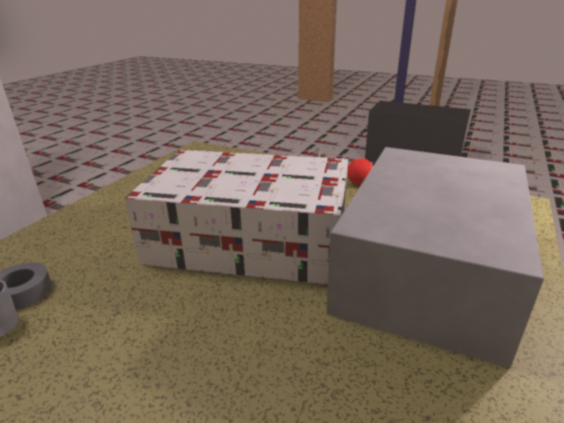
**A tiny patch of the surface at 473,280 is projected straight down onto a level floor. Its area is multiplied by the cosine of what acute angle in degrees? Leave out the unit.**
90

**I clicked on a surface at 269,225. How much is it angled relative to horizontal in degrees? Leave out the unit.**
90

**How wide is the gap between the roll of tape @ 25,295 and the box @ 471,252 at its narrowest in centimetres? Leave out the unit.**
30

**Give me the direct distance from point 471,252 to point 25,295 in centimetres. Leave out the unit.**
43

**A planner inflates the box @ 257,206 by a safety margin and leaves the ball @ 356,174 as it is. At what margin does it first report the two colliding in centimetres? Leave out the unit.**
10

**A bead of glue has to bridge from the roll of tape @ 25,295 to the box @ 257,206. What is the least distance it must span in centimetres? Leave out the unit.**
9

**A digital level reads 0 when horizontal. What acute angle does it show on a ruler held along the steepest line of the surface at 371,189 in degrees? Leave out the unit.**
0

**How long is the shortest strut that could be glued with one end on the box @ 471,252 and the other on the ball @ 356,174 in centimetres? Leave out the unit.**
7

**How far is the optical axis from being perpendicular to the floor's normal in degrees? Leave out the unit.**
29

